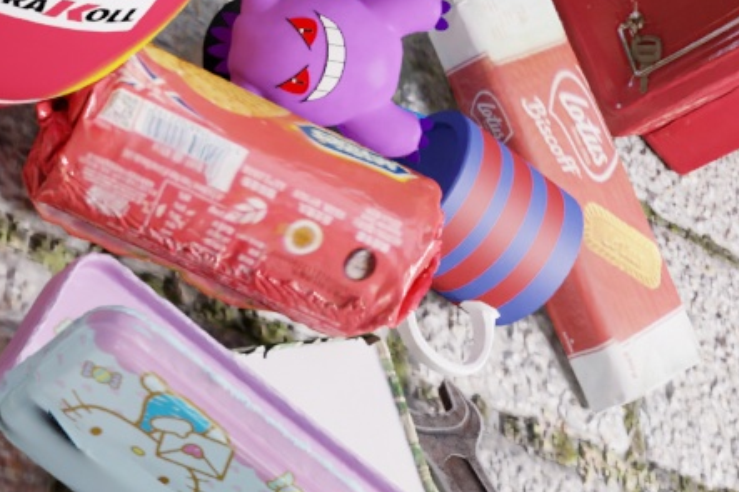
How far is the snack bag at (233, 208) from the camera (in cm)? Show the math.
Edge pixels: (37, 107), (429, 285)
Physical size ≈ 17.0 cm
Size in the image = √((429 - 37)² + (285 - 107)²) = 431 px
Focal length ≈ 1530 px
Depth = focal length · physical size / size in the image = 1530 · 17.0 / 431 = 60.3 cm
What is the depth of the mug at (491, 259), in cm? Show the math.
Edge pixels: (457, 111), (457, 376)
Physical size ≈ 12.3 cm
Size in the image = 376 - 111 = 265 px
Depth = focal length · physical size / size in the image = 1530 · 12.3 / 265 = 71.0 cm
